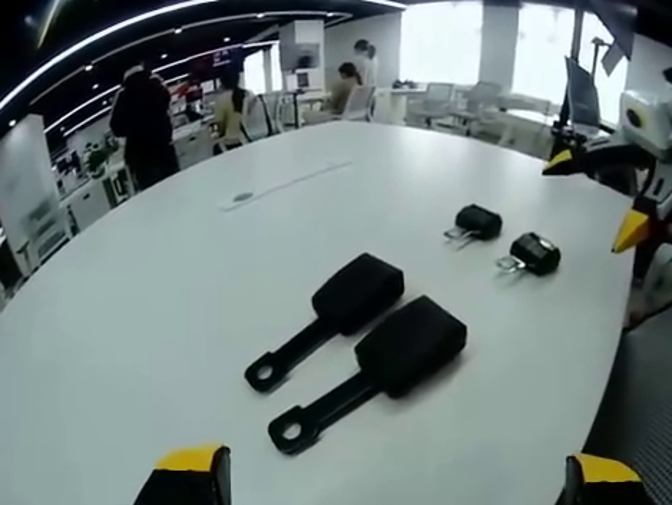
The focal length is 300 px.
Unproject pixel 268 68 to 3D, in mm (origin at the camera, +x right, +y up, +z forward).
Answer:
(-1134, 2801, 3954)

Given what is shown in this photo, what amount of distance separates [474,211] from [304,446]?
326mm

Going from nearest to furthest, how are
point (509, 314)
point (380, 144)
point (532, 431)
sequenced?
point (532, 431) → point (509, 314) → point (380, 144)

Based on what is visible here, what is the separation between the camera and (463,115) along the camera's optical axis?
3.214m

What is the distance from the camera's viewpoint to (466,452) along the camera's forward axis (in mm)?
148

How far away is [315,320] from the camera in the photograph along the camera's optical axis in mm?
252

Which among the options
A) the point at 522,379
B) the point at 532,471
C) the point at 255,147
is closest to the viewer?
the point at 532,471

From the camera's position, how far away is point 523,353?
0.662 ft

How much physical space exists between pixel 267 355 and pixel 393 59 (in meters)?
4.850

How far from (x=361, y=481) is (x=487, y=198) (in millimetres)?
437

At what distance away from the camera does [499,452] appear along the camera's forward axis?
0.142m

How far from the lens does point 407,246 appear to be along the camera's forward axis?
0.342 metres

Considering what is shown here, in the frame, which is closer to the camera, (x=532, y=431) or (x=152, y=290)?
(x=532, y=431)

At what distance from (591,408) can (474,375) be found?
0.102m

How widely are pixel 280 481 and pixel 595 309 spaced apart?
1.079 ft

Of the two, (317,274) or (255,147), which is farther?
(255,147)

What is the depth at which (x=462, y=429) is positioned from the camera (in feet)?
0.532

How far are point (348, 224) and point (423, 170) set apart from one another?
25.2 cm

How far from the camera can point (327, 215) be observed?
0.423 metres

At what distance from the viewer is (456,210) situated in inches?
16.12

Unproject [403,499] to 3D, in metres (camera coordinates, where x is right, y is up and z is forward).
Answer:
(0.033, -0.142, 0.131)

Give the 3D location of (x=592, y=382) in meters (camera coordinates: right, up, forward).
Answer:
(0.204, -0.097, 0.164)
